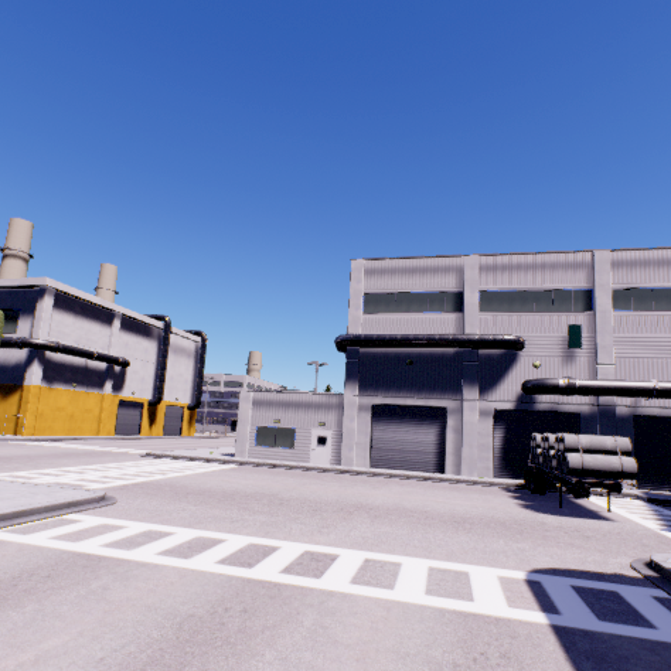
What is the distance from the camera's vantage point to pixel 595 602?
8.12 metres

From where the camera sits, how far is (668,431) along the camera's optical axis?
1078 inches

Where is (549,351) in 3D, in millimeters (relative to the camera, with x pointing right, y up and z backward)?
(13824, -1182, -29568)

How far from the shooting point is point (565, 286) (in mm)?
30217

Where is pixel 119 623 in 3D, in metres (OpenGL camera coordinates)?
(-3.01, -4.03, -6.04)

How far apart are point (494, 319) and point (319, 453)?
1517cm

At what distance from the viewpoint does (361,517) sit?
14647 mm

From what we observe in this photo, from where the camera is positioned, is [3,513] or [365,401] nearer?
[3,513]

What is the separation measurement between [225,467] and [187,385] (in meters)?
46.3

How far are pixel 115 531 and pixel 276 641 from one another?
6952 millimetres

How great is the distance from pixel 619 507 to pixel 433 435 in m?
11.6

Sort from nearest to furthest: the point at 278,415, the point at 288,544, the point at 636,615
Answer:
1. the point at 636,615
2. the point at 288,544
3. the point at 278,415

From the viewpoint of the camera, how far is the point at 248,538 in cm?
1103

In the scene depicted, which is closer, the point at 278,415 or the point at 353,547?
the point at 353,547

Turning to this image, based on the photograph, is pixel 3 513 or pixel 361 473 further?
pixel 361 473

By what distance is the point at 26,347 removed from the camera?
4338 centimetres

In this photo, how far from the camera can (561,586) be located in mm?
8884

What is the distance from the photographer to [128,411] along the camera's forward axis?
189ft

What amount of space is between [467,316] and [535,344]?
183 inches

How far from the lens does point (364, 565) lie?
9.43 meters

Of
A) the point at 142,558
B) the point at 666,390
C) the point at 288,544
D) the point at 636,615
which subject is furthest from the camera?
the point at 666,390

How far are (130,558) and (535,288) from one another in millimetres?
28887

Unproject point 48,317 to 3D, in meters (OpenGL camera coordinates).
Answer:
(-29.05, 1.61, -45.35)
